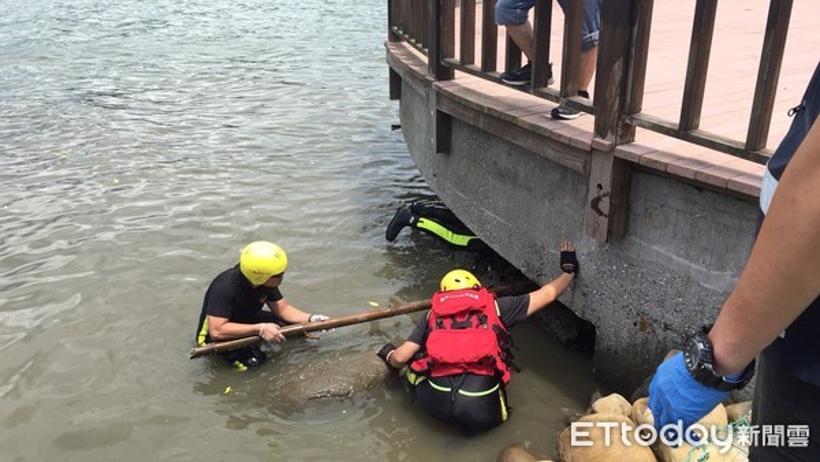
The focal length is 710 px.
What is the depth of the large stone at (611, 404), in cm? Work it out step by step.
Opposite edges: (591, 403), (631, 406)
Physical size ≈ 23.8 cm
Apparent size = √((631 - 591)² + (406 - 403)²) = 40 px
Distance from the camera = focal length × physical size / apparent size = 710 × 23.8 / 40 = 422.4 cm
